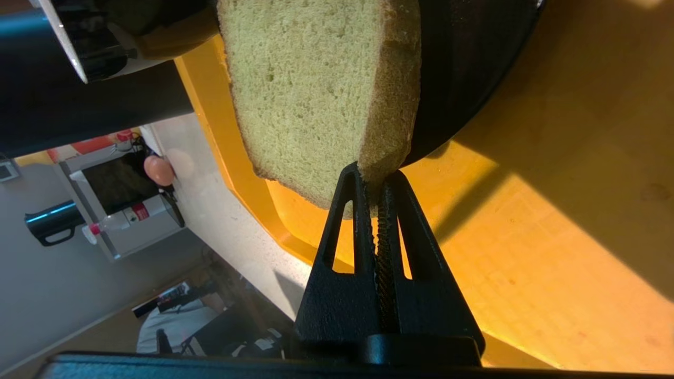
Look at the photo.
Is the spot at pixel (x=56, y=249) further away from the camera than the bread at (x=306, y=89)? Yes
